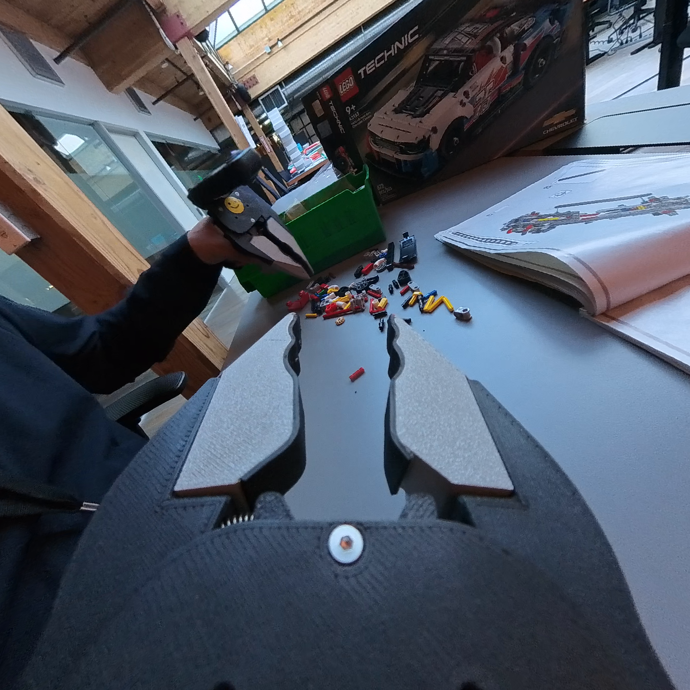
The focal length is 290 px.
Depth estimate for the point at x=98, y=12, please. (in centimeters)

347.8 cm

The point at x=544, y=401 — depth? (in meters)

0.169 m

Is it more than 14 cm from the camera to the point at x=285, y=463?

no

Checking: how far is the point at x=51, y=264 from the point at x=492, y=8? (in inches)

43.6 in

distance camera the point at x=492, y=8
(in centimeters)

43.2 cm

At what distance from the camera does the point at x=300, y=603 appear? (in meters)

0.043 m

